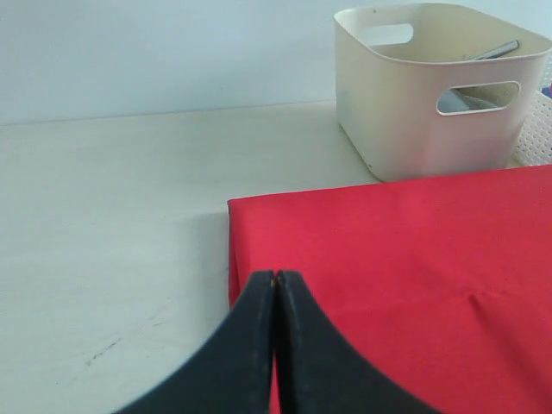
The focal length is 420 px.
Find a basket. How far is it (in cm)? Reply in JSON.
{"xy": [392, 85], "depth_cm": 40.7}
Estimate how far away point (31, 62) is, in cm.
60.3
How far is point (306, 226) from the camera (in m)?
0.40
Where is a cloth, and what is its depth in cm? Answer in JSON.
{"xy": [428, 271], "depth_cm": 35.5}
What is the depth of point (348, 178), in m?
0.49
